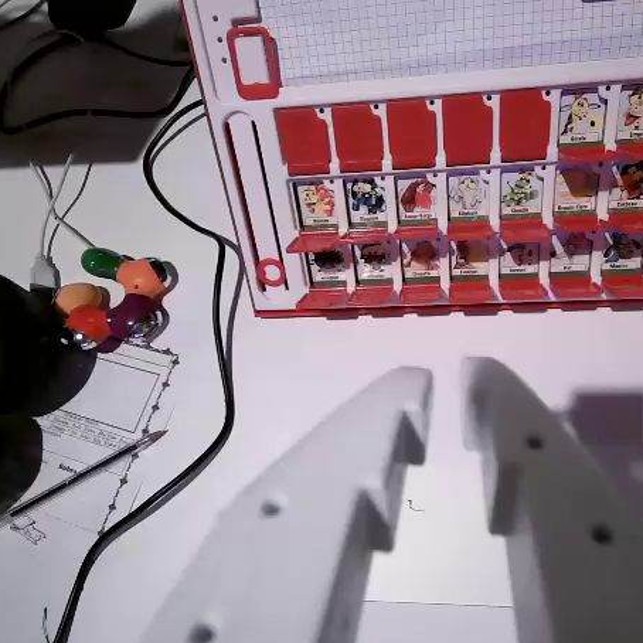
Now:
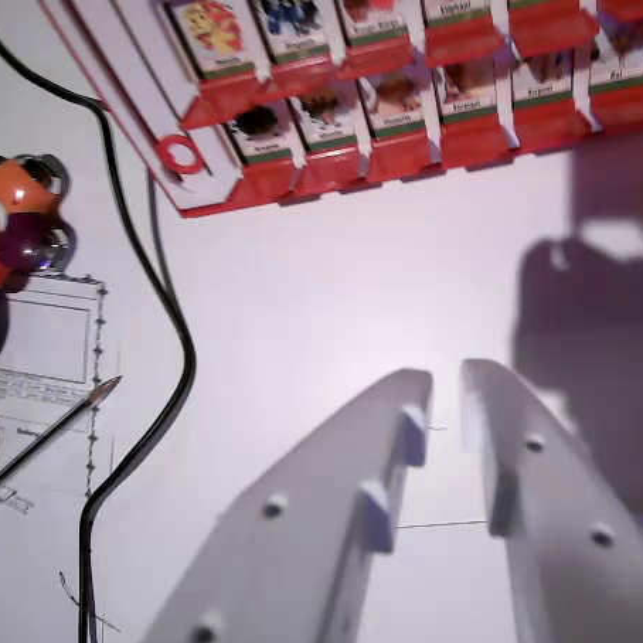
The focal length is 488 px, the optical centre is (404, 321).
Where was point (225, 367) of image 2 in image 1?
[254, 434]
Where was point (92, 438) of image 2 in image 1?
[123, 481]
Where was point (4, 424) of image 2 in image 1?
[50, 459]
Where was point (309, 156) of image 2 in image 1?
[358, 287]
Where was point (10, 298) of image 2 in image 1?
[99, 356]
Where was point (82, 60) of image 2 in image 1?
[232, 205]
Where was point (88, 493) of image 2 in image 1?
[101, 531]
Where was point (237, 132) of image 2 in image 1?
[313, 264]
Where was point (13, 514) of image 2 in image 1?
[23, 543]
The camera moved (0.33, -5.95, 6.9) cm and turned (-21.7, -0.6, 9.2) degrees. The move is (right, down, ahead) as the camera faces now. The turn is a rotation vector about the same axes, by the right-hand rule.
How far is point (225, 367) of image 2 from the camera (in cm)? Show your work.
Match in image 1: (254, 434)
Lens distortion: small
Without the rotation = (254, 434) rotated by (21.7, 0.6, -9.2) degrees = (268, 269)
Disparity in y = 269 - 367 = -98 px
Pixels from centre = 269 - 321 = -52 px
Depth = (focal length * move down - pixels from centre * move ahead) / disparity = (488 * (-5.95) - (-52) * 6.9) / (-98) = (-2903.6 - (-358.8)) / (-98) = -2544.8 / (-98) = 26.0 cm
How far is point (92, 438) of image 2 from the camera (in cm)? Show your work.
Match in image 1: (123, 481)
Lens distortion: small
Without the rotation = (123, 481) rotated by (21.7, 0.6, -9.2) degrees = (160, 330)
Disparity in y = 330 - 438 = -108 px
Pixels from centre = 330 - 321 = 9 px
Depth = (focal length * move down - pixels from centre * move ahead) / disparity = (488 * (-5.95) - 9 * 6.9) / (-108) = (-2903.6 - 62.1) / (-108) = -2965.7 / (-108) = 27.5 cm
